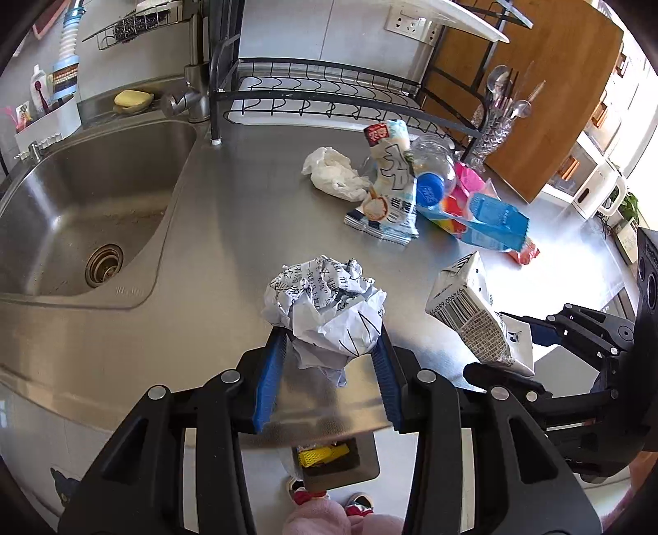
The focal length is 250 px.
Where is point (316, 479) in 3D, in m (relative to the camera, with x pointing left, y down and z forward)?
(0.036, 0.560, 0.487)

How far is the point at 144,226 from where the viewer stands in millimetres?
447

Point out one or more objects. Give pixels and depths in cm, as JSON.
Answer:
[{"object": "seaweed snack bag", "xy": [388, 193], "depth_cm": 22.2}, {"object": "black dish rack", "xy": [329, 94], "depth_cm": 25.0}, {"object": "steel worktop", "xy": [230, 230], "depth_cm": 21.0}, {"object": "barcode", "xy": [462, 306], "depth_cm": 12.2}, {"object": "crumpled white tissue", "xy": [333, 173], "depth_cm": 24.3}]

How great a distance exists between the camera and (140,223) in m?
0.45

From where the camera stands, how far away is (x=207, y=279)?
0.591ft

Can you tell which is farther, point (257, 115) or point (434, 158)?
point (257, 115)

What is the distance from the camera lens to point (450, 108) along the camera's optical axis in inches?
14.68

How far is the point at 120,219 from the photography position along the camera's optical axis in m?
0.44

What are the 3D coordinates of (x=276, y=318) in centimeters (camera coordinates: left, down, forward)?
(2.2, 2.2, 10.4)

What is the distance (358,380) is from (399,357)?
8.2cm

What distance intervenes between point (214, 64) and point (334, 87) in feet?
0.87

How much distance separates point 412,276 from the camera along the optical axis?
0.720 feet

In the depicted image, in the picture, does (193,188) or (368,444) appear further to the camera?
(368,444)

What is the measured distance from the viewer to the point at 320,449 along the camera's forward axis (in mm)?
577

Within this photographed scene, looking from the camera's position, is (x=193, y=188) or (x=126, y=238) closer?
(x=193, y=188)

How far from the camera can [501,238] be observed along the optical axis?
0.20 metres

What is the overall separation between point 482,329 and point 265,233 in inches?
7.16

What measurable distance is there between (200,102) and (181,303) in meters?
0.35
